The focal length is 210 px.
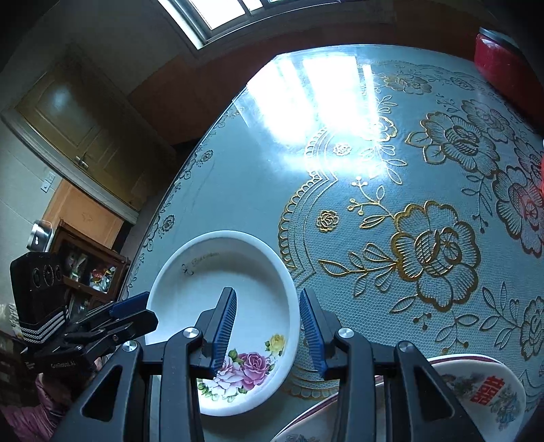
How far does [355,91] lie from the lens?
9.17 inches

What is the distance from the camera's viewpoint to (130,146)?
192.8cm

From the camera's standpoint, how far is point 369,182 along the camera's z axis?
6.55 inches

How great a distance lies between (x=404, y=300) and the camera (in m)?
0.118

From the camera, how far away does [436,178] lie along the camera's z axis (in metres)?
0.140

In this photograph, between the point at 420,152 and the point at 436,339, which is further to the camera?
the point at 420,152

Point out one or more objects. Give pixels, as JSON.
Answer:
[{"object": "rose-painted plate", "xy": [218, 292]}]

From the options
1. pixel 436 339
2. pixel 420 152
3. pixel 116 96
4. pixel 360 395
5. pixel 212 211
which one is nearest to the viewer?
pixel 360 395

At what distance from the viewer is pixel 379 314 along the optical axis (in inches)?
4.79

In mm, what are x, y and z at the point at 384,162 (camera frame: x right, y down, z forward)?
(110, -72, 168)

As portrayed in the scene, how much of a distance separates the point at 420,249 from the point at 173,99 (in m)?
2.128

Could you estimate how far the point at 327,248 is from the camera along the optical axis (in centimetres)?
15.7

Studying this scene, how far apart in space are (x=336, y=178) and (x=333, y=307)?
0.114 meters

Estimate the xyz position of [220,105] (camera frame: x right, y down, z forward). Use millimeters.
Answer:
(-402, -1115, 1484)

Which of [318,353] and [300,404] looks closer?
[318,353]

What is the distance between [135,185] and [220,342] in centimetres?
273.4

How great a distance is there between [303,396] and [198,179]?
0.891ft

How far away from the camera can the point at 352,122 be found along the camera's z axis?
0.206m
